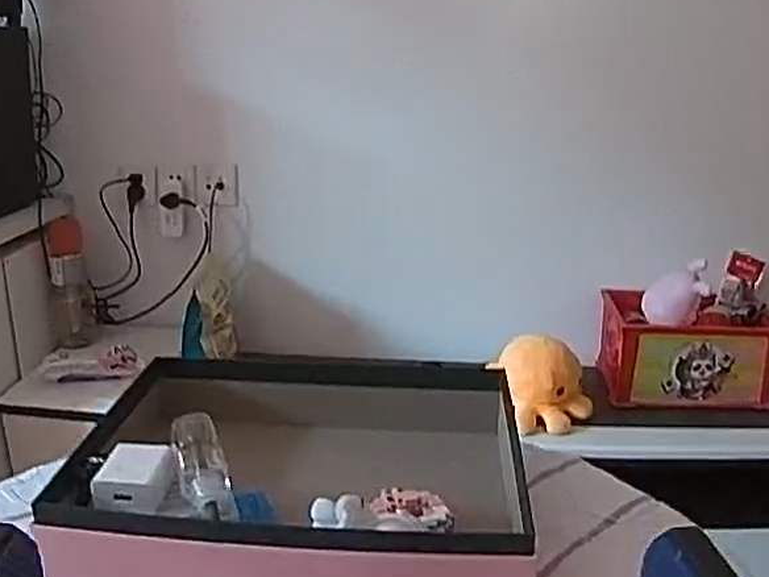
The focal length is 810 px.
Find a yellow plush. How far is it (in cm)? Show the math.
Location: (536, 378)
Endpoints: (522, 334), (566, 435)
Size in pixels = sqrt((566 - 522)^2 + (435 - 334)^2) = 110 px
Actual size: about 18.4 cm
Depth = focal length * actual size / size in pixels = 810 * 18.4 / 110 = 135.5 cm
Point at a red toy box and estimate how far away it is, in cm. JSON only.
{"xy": [694, 352], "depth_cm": 134.7}
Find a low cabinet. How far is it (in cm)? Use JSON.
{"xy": [694, 470], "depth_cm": 127.1}
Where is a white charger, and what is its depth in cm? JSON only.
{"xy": [128, 473], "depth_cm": 46.3}
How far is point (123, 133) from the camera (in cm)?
158.8
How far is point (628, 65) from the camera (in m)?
1.422
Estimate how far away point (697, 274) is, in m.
1.390
